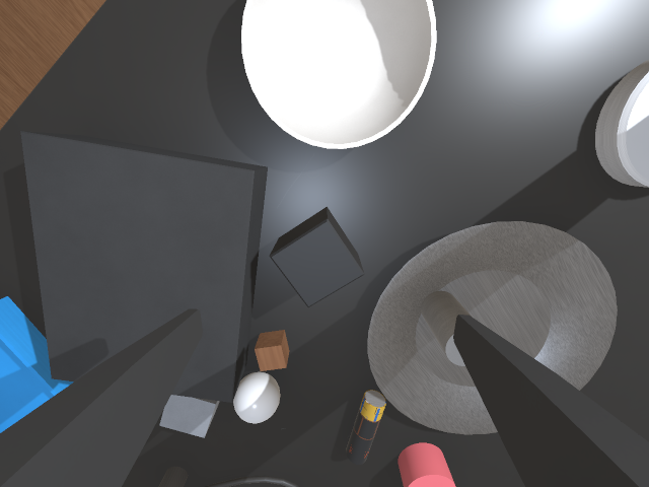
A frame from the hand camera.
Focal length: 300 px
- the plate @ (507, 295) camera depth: 24.9 centimetres
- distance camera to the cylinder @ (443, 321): 21.1 centimetres
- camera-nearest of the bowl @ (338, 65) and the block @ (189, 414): the bowl
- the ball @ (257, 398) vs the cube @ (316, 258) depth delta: 4.7 centimetres
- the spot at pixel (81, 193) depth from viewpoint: 18.2 centimetres
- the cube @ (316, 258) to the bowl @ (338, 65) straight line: 12.9 centimetres
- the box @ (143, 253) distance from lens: 19.4 centimetres
